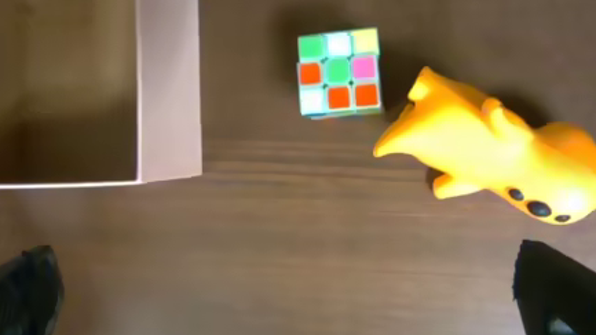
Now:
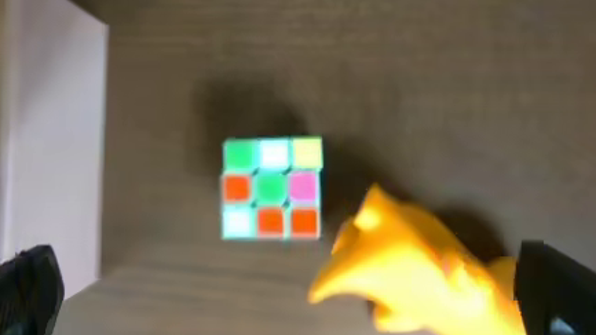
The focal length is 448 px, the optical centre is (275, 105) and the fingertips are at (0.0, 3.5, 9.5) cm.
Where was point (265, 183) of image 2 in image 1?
[333, 67]
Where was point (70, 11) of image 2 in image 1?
out of view
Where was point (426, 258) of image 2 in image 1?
[470, 115]
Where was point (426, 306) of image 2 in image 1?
[474, 163]
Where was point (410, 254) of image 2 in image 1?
[457, 113]
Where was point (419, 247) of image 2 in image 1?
[463, 106]
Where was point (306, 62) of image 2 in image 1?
out of view
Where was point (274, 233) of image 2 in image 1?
[342, 107]
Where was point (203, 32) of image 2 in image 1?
out of view
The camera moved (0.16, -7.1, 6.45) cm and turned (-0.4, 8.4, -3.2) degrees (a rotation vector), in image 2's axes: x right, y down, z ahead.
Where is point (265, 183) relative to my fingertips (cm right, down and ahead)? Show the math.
In image 1: (333, 67)
Lens distortion: small
With the camera's turn undone = (333, 67) rotated by (0.4, -8.4, 3.2) degrees = (269, 66)
Disparity in y = 66 - 183 = -117 px
Pixels from centre = 66 - 105 = -39 px
Depth = (focal length * move down - pixels from centre * move ahead) / disparity = (448 * (-7.1) - (-39) * 6.45) / (-117) = (-3180.8 - (-251.55)) / (-117) = -2929.25 / (-117) = 25.0 cm
Right of the camera = (x - centre x) * depth / focal length = (265 - 275) * 25.0 / 448 = -0.6 cm
Down from the camera = (y - centre y) * depth / focal length = (183 - 105) * 25.0 / 448 = 4.4 cm
From the fingertips = (right, down, depth) - fingertips = (-0.6, 4.4, 25.0) - (0.0, 3.5, 9.5) = (-0.6, 0.9, 15.5) cm
If I closed now, would that point be between the fingertips? no
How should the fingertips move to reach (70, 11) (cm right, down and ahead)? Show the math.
In image 1: out of view, so can't triangulate
Depth by eye: about 27.9 cm
Right of the camera = (x - centre x) * depth / focal length = (70 - 275) * 27.9 / 448 = -12.8 cm
Down from the camera = (y - centre y) * depth / focal length = (11 - 105) * 27.9 / 448 = -5.9 cm
From the fingertips = (right, down, depth) - fingertips = (-12.8, -5.9, 27.9) - (0.0, 3.5, 9.5) = (-12.8, -9.4, 18.4) cm
If I closed now, would that point be between the fingertips? no
